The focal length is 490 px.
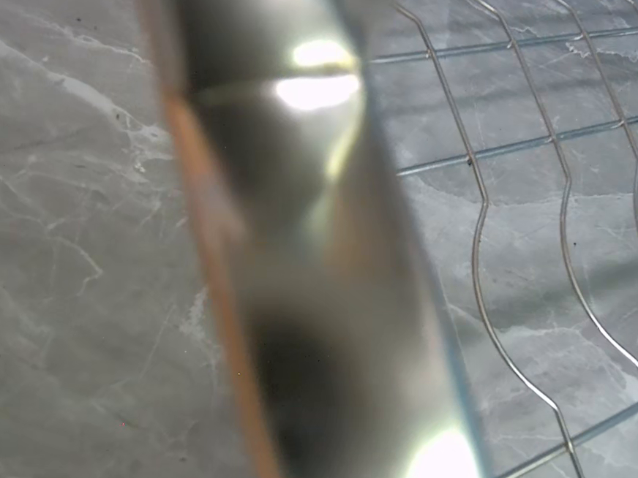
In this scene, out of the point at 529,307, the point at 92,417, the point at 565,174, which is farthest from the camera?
the point at 565,174

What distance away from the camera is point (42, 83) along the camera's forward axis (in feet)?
0.656

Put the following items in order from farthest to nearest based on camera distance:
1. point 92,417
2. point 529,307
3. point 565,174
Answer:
point 565,174, point 529,307, point 92,417

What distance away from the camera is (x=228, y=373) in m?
0.172

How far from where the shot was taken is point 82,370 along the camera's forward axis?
6.66 inches

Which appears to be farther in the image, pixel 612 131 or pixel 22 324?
pixel 612 131

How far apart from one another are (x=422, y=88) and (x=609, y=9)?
139 mm

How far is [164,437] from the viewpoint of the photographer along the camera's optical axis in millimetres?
164

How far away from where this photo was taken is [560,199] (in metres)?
0.211

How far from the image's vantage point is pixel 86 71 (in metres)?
0.204

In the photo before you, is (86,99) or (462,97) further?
(462,97)

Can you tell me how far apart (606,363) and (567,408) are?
2.8 centimetres

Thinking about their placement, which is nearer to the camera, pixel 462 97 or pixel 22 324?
pixel 22 324

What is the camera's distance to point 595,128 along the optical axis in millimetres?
227

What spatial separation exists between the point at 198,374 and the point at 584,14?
26.0cm

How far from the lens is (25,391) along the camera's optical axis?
0.543 ft

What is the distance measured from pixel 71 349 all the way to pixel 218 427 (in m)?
0.049

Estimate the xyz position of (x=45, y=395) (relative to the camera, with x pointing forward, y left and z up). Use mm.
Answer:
(166, 78, -44)

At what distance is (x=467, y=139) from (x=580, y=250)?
70 millimetres

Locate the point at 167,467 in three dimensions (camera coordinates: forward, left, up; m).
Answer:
(0.162, 0.044, -0.065)

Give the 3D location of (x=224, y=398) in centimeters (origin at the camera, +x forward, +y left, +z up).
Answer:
(17.0, 2.8, -4.9)

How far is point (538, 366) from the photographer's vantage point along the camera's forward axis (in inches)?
7.24

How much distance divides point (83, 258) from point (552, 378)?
0.570 feet
